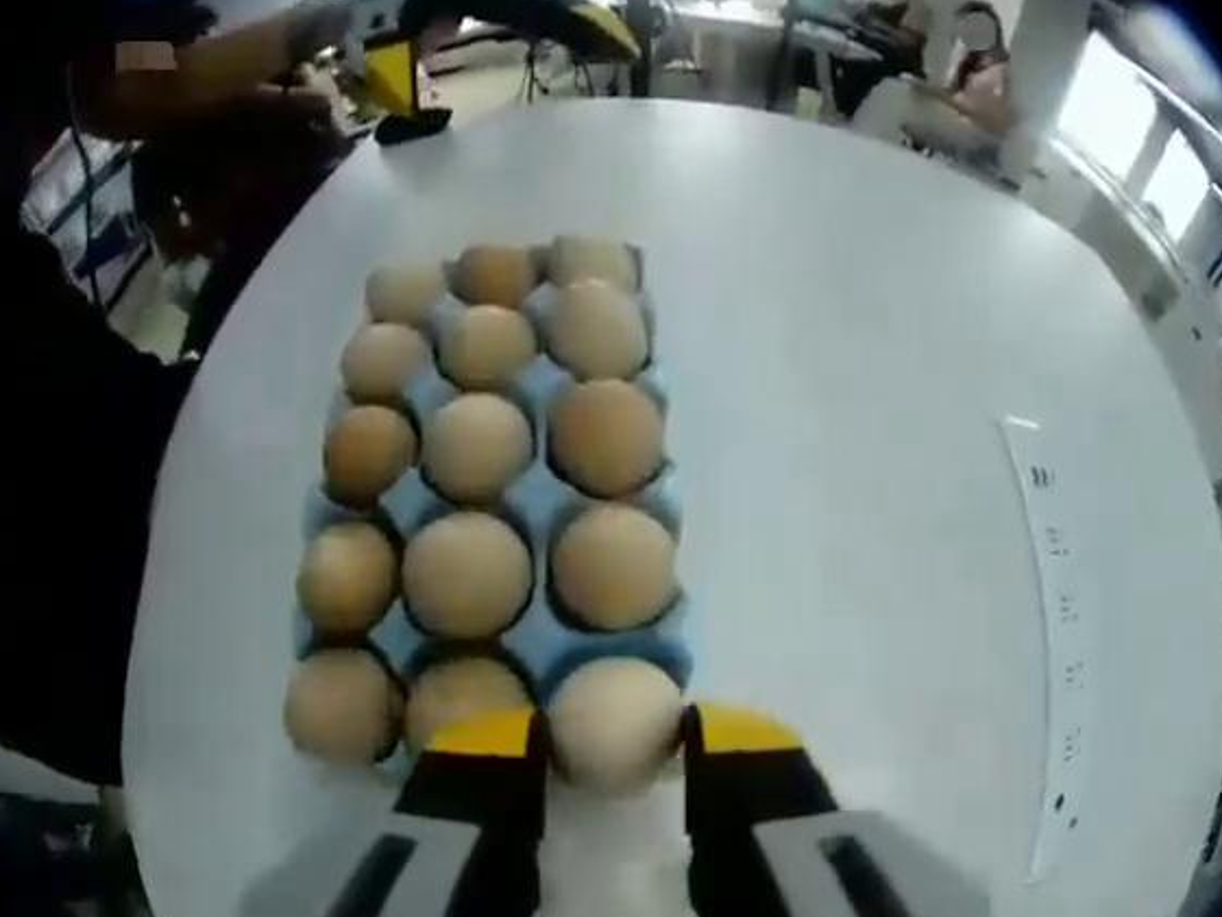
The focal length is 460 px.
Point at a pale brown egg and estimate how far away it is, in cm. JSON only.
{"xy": [606, 423], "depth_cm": 14.7}
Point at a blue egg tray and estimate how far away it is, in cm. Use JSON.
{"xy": [550, 643], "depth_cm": 13.4}
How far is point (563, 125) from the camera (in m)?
0.35
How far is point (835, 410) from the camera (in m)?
0.21
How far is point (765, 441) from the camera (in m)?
0.20
